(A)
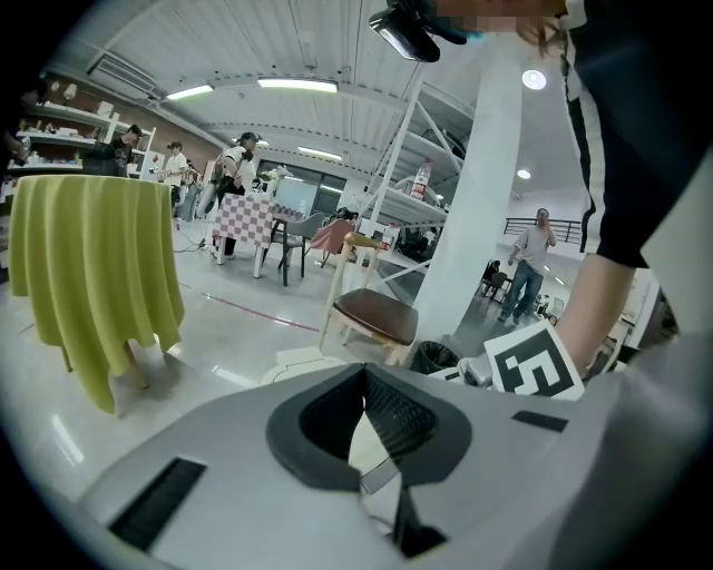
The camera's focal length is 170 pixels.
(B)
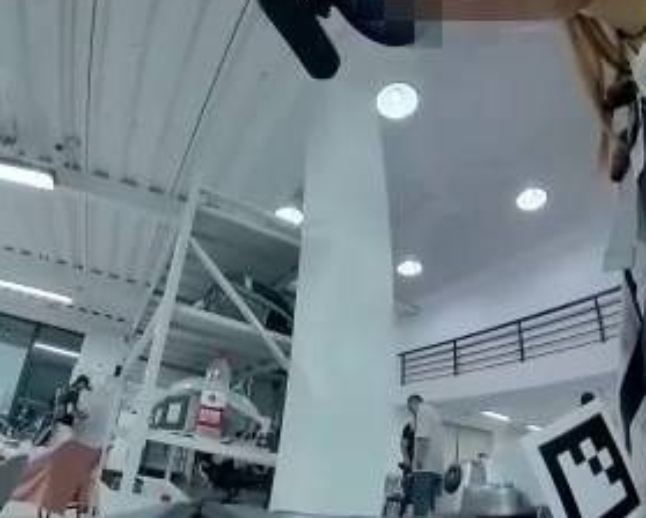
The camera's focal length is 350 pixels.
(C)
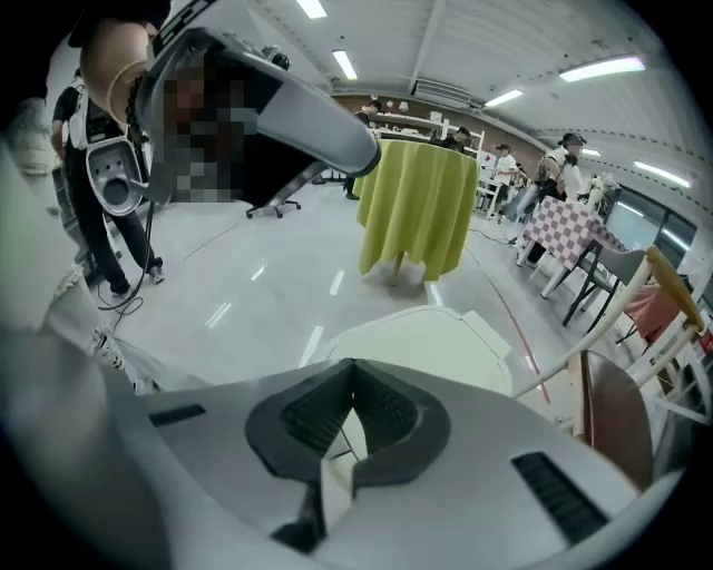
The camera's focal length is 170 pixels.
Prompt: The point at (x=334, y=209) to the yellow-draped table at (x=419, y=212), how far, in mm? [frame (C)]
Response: about 1706 mm

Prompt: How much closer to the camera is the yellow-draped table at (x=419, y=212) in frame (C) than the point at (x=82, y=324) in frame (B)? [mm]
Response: 3465 mm

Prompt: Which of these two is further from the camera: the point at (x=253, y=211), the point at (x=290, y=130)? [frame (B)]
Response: the point at (x=290, y=130)

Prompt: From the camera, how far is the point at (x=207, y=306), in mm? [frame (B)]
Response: about 1364 mm

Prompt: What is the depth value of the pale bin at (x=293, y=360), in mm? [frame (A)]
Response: about 346 mm

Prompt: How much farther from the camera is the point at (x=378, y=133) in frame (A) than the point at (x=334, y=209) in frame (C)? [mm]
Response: 713 mm

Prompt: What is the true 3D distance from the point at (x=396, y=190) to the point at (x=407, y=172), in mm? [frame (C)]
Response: about 93 mm

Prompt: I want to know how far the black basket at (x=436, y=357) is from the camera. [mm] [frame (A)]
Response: about 901 mm

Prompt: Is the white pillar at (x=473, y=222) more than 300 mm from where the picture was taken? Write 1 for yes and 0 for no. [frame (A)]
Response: 1

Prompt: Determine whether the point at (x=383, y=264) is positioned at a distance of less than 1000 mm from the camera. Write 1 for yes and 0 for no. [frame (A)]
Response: 0

